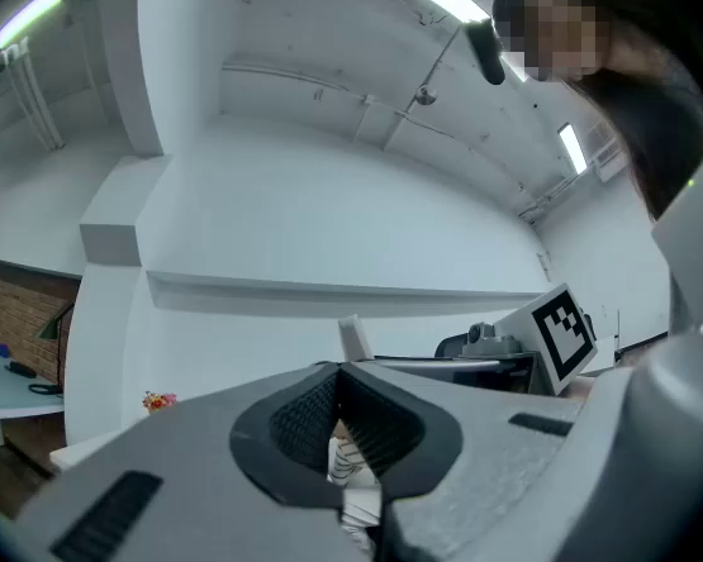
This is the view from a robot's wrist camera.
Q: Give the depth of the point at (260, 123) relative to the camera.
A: ~134.3 centimetres
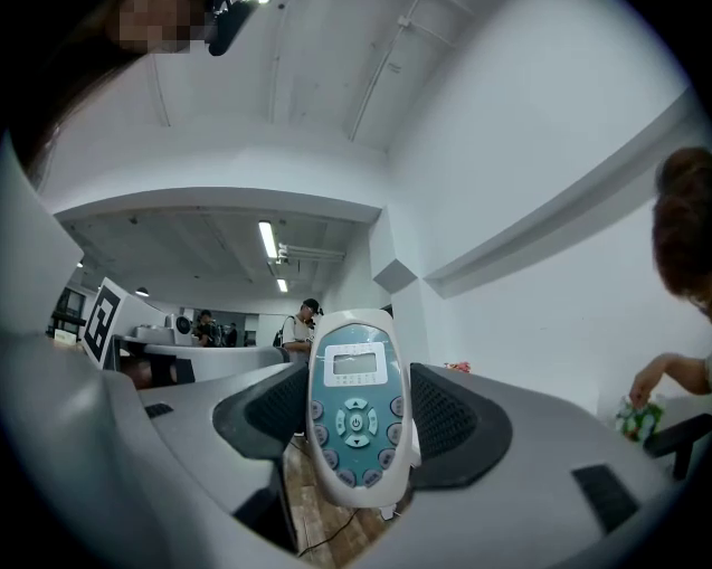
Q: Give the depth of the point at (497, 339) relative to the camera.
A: ~70.2 centimetres
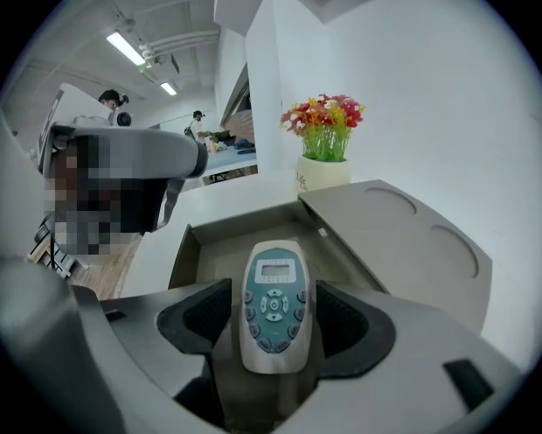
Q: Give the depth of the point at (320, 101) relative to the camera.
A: ~15.6 centimetres
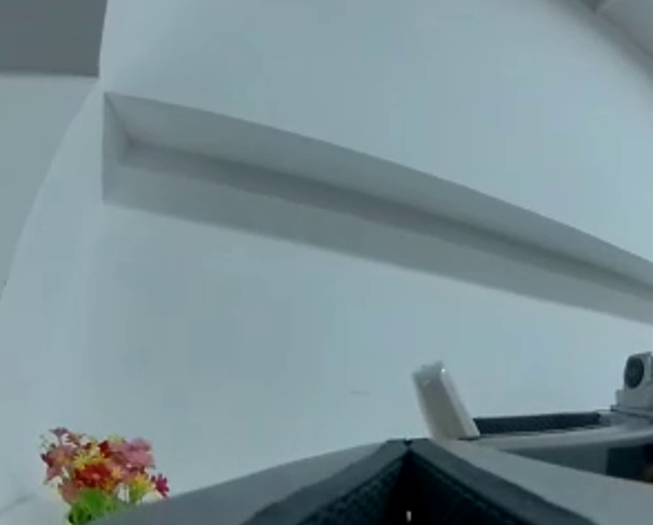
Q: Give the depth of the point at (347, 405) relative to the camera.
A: ~64.8 centimetres
